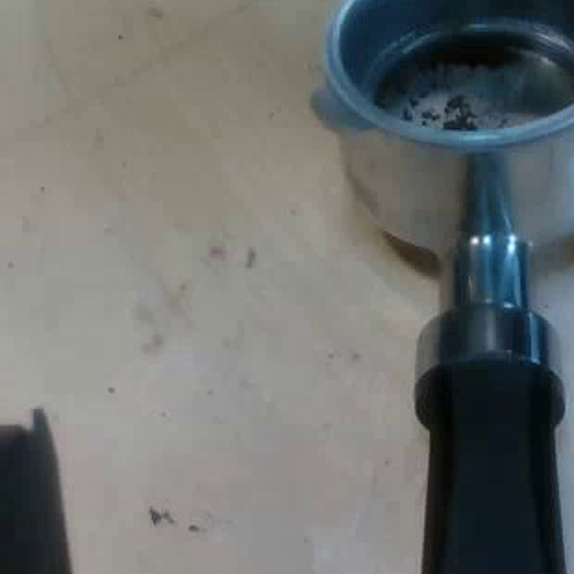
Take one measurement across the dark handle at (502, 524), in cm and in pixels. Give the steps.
Actual span ≈ 2.0 cm
Endpoints: (426, 524), (560, 524)
Span in the image = 560 − 426 = 134 px
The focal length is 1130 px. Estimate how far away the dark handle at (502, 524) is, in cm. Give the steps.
Distance from the camera = focal length × actual span / span in the image = 1130 × 2.0 / 134 = 16.9 cm
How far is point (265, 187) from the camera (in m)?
0.24
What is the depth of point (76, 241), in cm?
23.5
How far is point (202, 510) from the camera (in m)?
0.20
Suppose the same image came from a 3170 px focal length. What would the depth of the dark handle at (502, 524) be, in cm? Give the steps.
Distance from the camera = focal length × actual span / span in the image = 3170 × 2.0 / 134 = 47.3 cm
